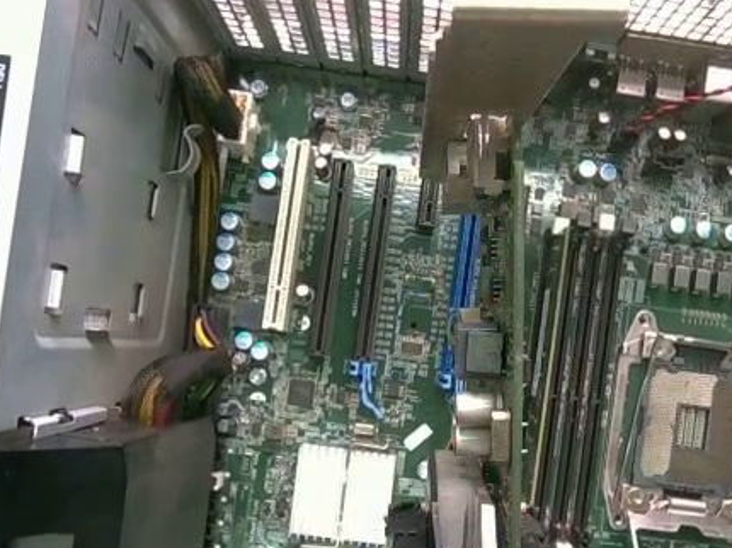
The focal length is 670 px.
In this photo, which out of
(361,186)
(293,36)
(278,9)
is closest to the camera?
(278,9)

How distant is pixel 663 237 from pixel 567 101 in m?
0.08

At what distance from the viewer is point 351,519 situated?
0.29 m

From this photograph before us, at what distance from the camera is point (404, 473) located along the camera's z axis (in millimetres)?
300

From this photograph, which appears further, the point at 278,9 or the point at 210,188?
the point at 210,188

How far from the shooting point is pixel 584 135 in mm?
315

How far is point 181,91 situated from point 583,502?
24.5 cm

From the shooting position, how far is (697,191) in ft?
1.01

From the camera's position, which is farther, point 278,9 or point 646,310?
point 646,310

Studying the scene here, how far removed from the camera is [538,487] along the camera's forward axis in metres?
0.29

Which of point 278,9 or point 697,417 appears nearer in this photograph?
point 278,9

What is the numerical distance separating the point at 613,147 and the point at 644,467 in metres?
0.15

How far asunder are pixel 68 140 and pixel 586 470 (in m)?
0.24

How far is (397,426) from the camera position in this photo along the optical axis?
0.30 m

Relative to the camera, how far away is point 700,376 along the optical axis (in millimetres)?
297

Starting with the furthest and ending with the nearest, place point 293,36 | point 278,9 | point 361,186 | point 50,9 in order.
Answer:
point 361,186 > point 293,36 > point 278,9 > point 50,9

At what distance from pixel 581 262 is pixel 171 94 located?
0.19 metres

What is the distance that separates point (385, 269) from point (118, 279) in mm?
119

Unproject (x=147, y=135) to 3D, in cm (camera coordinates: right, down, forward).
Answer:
(-7.7, -4.9, 24.9)

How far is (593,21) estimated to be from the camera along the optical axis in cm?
8.7

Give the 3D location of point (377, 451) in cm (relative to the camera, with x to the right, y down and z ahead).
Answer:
(0.5, 8.1, 30.0)

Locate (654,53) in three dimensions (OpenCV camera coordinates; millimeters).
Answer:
(127, -97, 293)

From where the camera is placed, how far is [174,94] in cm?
27.1
